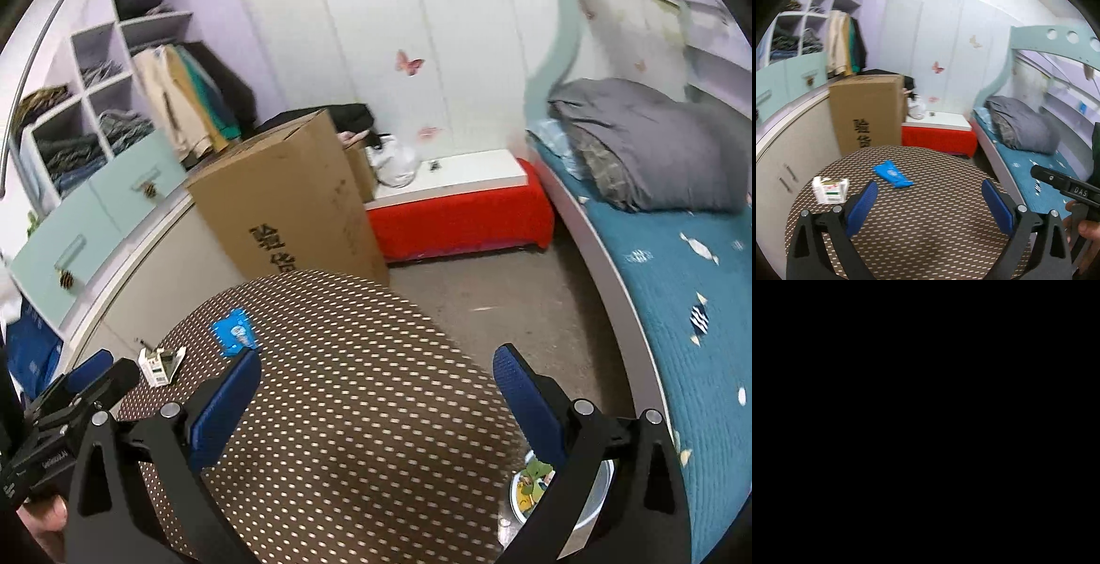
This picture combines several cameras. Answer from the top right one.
Could you estimate how far the desk near <928, 215> is from the camera? Use millimeters. Use a full sentence. In this image, the depth of the desk near <928, 215> is roughly 240 mm.
How far is the desk near <928, 215> from pixel <968, 124>? Use millimeters. Use a full sentence. Between the desk near <928, 215> and pixel <968, 124>, the distance is 1197 mm.
What is the distance between pixel <911, 185> and pixel <928, 241>, measured point to point? Use millimeters. Use a full sentence. From pixel <911, 185> to pixel <928, 241> it is 136 mm.
From where this photo was taken, how far away is pixel <862, 137>? Use millimeters. Use a full sentence. The camera is separated from pixel <862, 137> by 802 mm.
At what distance from the camera does pixel <911, 185> appear? Use millimeters. Use a full sentence. The depth at pixel <911, 185> is 296 mm.
Hey, which is nearer the camera, pixel <870, 77> or pixel <927, 256>? Use a full sentence. Checking pixel <870, 77> against pixel <927, 256>, the one with less depth is pixel <927, 256>.
